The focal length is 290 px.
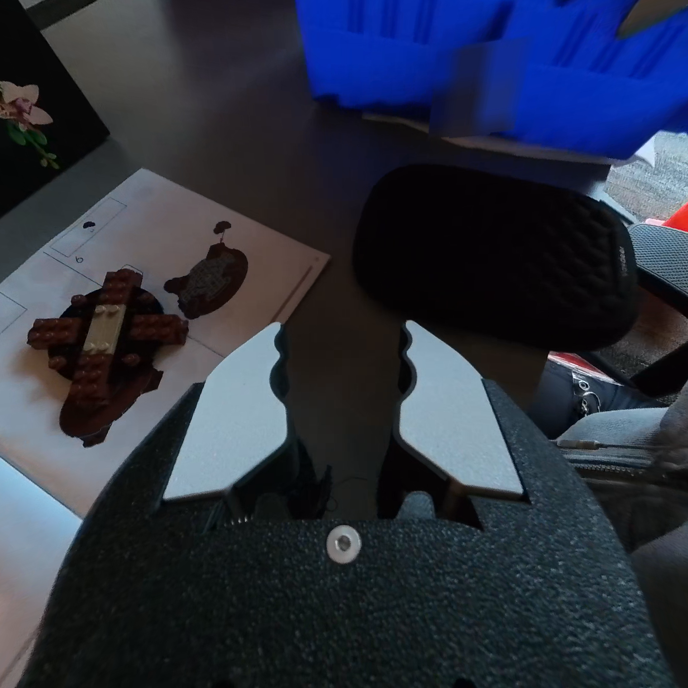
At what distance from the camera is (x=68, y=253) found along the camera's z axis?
0.200 metres

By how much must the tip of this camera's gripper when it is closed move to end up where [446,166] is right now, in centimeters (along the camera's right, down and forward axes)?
(7.7, -12.5, 7.4)

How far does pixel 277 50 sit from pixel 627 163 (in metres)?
0.345

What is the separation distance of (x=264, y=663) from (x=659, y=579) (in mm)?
170

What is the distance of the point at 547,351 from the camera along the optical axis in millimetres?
181

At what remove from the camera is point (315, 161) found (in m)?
0.240

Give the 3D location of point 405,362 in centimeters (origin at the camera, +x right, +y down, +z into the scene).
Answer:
(2.1, 0.6, 10.0)

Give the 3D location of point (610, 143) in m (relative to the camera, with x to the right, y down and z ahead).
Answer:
(0.203, -0.153, 0.220)

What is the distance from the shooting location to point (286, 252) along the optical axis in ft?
0.672

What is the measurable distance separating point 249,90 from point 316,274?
0.716 feet

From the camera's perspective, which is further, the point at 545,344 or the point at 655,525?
the point at 545,344

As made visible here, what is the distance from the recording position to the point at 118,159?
0.235 metres

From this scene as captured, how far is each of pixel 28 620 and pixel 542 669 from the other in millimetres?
200

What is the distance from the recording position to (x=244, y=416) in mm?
79

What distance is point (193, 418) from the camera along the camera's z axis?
79 millimetres

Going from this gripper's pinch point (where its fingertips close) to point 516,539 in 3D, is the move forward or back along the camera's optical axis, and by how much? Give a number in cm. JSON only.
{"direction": "back", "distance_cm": 9.1}

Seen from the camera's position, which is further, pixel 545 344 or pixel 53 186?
pixel 53 186

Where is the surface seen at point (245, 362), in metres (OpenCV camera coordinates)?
(-0.034, 0.007, 0.100)

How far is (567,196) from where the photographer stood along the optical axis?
0.206 meters

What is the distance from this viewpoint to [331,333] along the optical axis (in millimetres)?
183

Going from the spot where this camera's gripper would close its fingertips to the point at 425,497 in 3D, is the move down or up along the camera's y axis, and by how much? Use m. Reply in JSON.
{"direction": "down", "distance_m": 0.041}

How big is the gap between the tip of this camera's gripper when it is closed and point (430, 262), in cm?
8.3

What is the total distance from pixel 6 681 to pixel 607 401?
1.307 feet

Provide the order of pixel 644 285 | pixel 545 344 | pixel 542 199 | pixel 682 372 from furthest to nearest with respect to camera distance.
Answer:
pixel 682 372
pixel 644 285
pixel 542 199
pixel 545 344

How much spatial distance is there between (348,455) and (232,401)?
9.0 centimetres

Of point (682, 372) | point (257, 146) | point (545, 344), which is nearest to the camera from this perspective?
point (545, 344)
